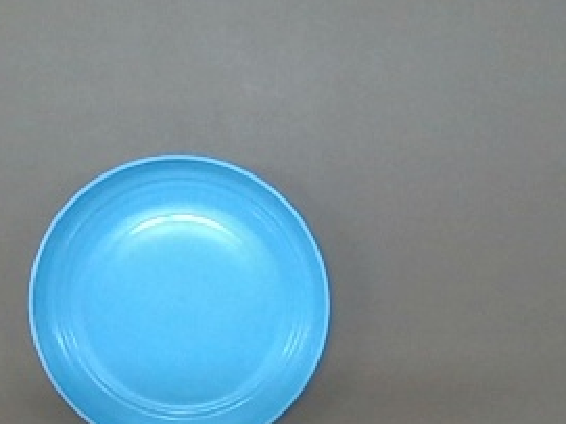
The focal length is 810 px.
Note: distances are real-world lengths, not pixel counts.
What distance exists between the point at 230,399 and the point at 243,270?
0.289 ft

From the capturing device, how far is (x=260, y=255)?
544mm

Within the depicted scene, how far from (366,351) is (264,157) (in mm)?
149

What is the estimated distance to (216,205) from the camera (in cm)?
54.1

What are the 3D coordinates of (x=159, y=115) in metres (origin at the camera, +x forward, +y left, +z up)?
(0.546, 0.082, 0.062)

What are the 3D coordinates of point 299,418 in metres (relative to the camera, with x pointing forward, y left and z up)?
(0.552, -0.012, -0.144)

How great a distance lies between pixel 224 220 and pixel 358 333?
0.392 ft

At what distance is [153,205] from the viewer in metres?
0.539

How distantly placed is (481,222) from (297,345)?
14.8cm

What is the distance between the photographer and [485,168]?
559mm

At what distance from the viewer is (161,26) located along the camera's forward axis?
0.545m

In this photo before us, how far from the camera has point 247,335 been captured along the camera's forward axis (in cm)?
54.3

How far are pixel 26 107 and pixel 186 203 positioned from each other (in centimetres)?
12.5

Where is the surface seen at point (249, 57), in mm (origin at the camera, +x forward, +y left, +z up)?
(549, 23, 99)

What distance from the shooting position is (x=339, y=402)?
0.554 metres

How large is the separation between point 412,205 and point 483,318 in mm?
91

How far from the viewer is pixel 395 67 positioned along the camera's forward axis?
55.5 centimetres

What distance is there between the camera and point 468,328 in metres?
0.559
